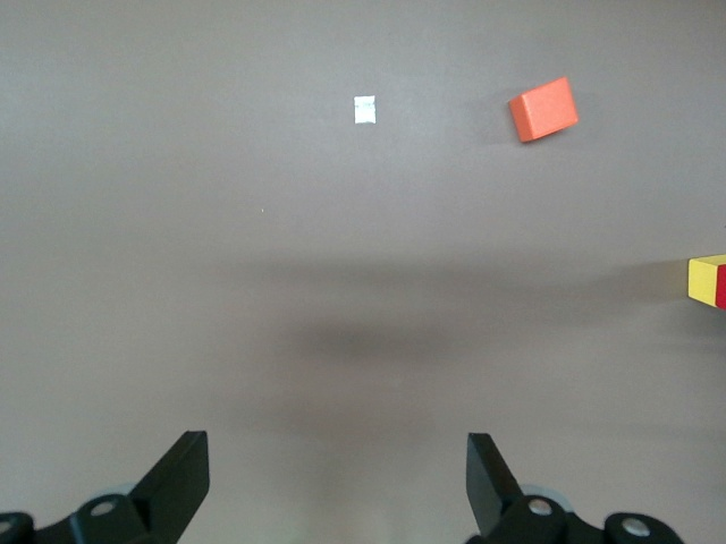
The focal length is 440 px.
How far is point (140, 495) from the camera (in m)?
0.115
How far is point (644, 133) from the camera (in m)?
0.507
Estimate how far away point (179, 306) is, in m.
0.580
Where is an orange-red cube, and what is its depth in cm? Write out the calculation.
Location: (542, 110)
Edges: (535, 89), (553, 132)
Apparent size = sqrt((553 - 535)**2 + (132 - 89)**2) = 47 px
Physical size ~ 4.9 cm
Distance from the camera = focal length * physical size / apparent size = 440 * 4.9 / 47 = 45.9 cm
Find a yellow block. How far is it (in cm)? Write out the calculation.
Location: (705, 266)
Edges: (707, 257), (707, 304)
Apparent size = 304 - 257 = 47 px
Physical size ~ 5.5 cm
Distance from the camera = focal length * physical size / apparent size = 440 * 5.5 / 47 = 51.5 cm
